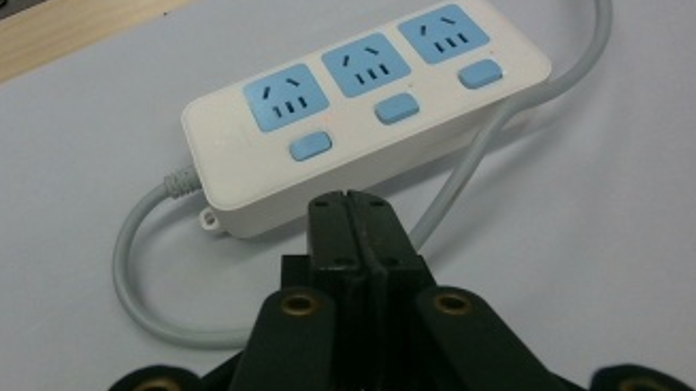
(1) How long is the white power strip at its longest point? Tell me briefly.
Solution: The length of the white power strip is about 6.5 in.
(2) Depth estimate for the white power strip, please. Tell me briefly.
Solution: From where the picture was taken, the white power strip is about 8.2 in away.
